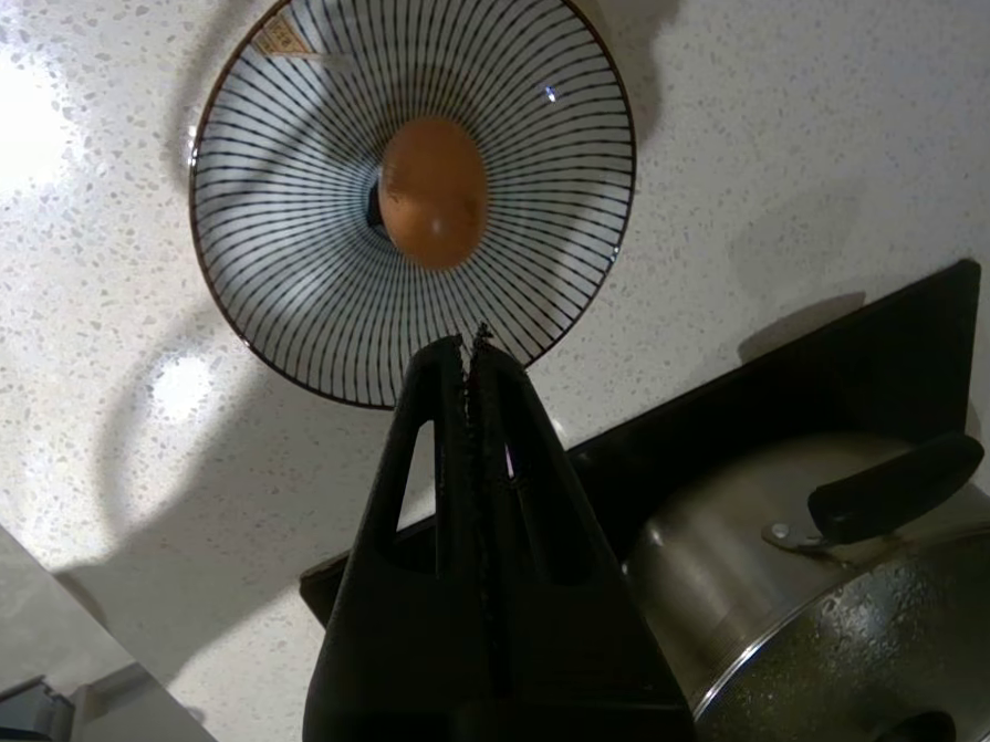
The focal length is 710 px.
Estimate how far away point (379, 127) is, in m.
0.291
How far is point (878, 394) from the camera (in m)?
0.429
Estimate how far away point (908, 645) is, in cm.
37.8
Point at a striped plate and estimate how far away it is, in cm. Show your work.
Position in the image: (344, 68)
Opposite edges: (190, 203), (629, 203)
Size in the image = 629 - 190 = 439 px
Physical size ~ 18.7 cm
Depth = focal length * physical size / size in the image = 710 * 18.7 / 439 = 30.2 cm
